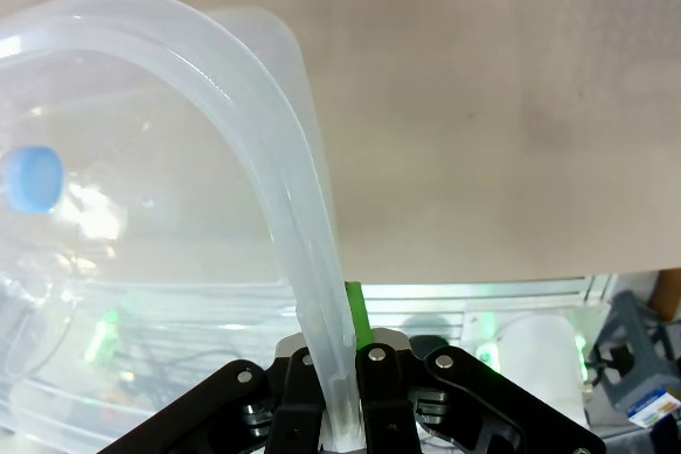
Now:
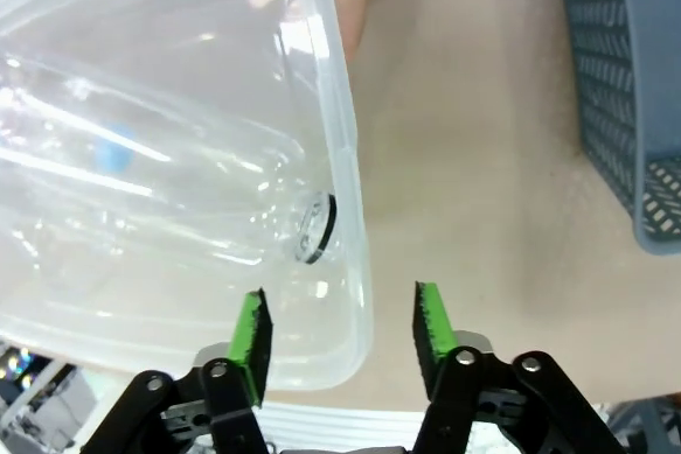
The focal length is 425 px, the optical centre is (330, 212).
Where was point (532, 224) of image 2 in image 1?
[527, 17]
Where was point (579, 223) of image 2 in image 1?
[583, 21]
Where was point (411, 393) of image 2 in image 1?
[393, 258]
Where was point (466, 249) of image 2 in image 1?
[450, 48]
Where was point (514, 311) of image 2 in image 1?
[514, 135]
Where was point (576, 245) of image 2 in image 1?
[581, 49]
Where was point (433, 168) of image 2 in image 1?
out of view
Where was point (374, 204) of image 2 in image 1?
out of view
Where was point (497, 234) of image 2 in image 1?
[486, 28]
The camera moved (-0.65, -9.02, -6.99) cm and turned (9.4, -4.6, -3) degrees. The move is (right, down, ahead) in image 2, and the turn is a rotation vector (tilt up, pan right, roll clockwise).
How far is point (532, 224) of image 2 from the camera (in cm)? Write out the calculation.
Match in image 1: (527, 17)
Lens distortion: too large to triangulate
Depth ≈ 31.3 cm
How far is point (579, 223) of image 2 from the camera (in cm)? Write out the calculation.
Match in image 1: (583, 21)
Lens distortion: too large to triangulate
Depth ≈ 30.3 cm
